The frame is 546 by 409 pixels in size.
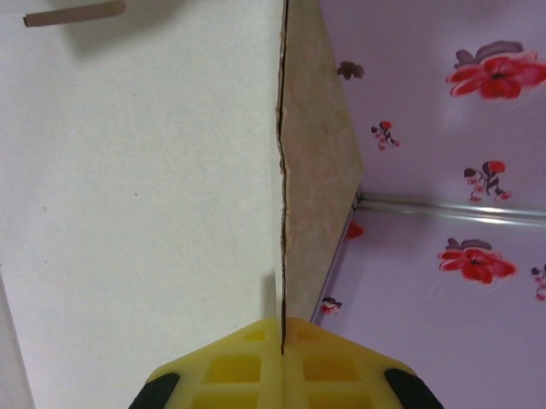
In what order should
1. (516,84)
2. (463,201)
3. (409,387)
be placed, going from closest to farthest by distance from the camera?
(409,387) → (516,84) → (463,201)

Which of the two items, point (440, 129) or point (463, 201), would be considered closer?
point (440, 129)

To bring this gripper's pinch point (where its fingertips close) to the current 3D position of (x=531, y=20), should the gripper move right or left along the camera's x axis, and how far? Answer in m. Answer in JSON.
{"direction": "right", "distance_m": 0.287}

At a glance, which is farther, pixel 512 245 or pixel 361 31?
pixel 512 245

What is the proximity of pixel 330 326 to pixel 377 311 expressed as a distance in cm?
9.1

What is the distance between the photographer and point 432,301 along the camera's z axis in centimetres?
57.6

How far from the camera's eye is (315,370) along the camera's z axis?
0.071m

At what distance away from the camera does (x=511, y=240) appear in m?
0.585

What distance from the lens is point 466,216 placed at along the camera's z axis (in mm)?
644

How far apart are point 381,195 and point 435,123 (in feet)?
0.748

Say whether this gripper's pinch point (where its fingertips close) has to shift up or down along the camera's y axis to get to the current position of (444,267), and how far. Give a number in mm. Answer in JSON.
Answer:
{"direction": "down", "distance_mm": 79}

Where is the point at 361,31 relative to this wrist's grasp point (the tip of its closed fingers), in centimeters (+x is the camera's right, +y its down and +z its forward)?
(11.8, -27.9, 36.7)

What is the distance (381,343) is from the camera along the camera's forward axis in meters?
0.566

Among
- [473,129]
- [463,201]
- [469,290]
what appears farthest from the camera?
[463,201]

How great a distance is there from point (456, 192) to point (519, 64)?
0.888 feet

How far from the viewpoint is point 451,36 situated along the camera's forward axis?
1.368ft

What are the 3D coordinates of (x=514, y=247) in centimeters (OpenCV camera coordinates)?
(42.0, 7.5, 57.6)

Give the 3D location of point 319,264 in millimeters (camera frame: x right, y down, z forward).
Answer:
(72, 97, 541)

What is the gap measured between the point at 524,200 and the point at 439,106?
0.249 m

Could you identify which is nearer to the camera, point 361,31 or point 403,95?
point 361,31

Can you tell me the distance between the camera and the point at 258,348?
0.073 meters

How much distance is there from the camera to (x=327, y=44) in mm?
485

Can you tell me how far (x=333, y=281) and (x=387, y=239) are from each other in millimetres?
141

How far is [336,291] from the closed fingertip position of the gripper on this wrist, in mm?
594

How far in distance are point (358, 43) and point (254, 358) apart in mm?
500

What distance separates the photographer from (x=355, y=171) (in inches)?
25.17

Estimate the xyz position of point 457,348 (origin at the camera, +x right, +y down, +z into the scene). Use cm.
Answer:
(28.7, 22.5, 51.7)
